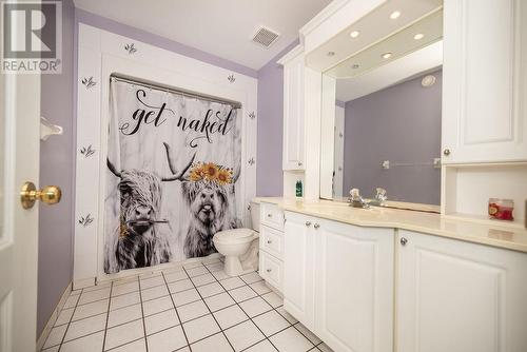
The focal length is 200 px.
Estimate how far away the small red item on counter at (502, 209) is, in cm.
94.8
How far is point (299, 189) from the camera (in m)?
2.094
